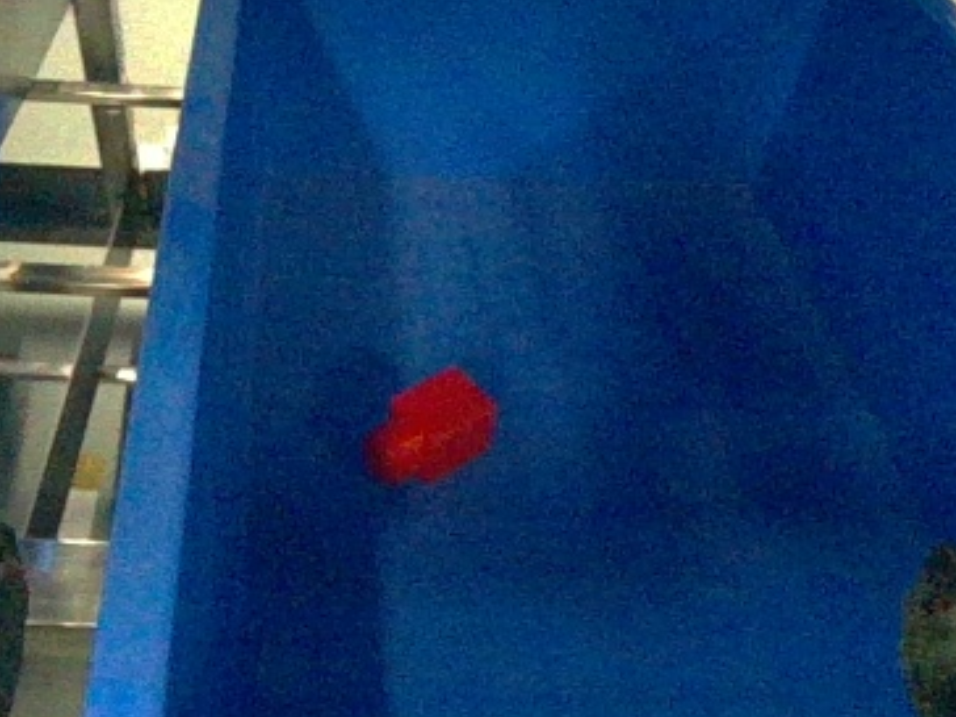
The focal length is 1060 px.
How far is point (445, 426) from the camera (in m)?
0.465
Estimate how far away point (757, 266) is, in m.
0.612
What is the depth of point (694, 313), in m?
0.580
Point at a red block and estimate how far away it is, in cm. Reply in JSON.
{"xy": [432, 426], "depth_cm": 46.4}
